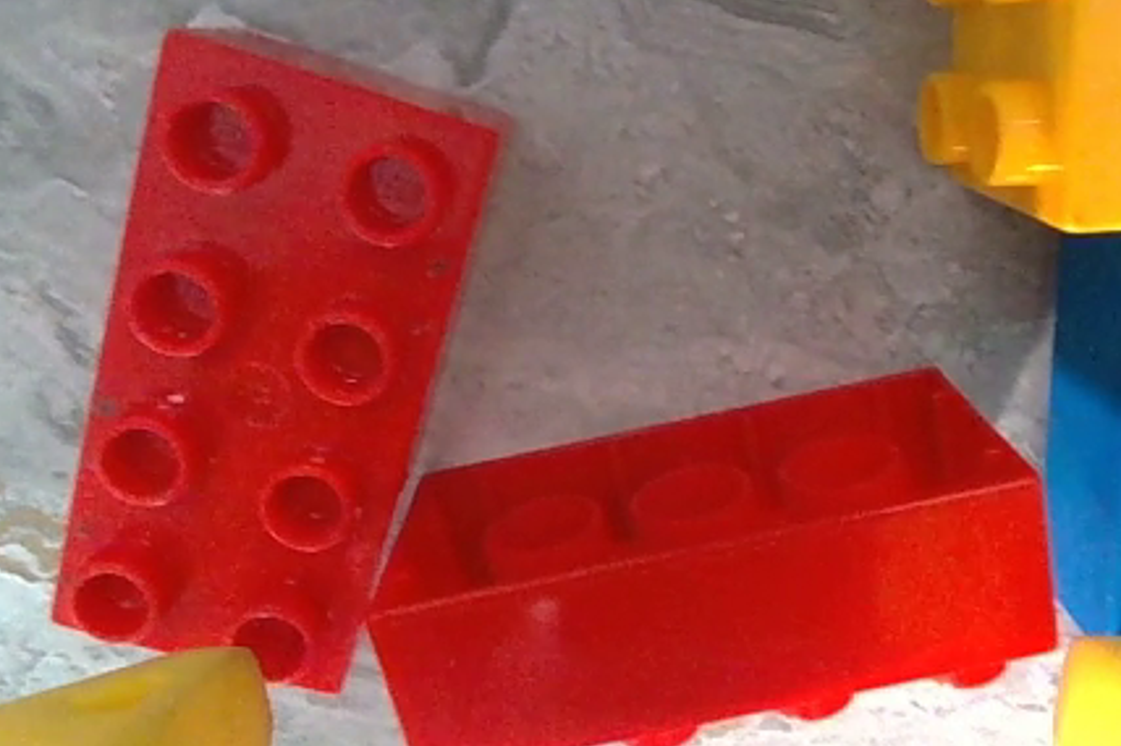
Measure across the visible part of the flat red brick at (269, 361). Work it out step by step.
True size ≈ 3.2 cm
Edges: (107, 319), (429, 402)
Size in pixels = sqrt((429 - 107)^2 + (402 - 319)^2) = 333 px
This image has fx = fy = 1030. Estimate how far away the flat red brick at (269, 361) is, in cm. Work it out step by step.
Distance = focal length * true size / size in pixels = 1030 * 3.2 / 333 = 9.9 cm
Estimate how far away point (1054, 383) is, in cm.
12.2
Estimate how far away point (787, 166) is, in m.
0.116
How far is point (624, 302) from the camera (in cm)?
12.0
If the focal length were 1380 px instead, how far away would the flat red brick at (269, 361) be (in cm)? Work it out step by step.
Distance = focal length * true size / size in pixels = 1380 * 3.2 / 333 = 13.3 cm
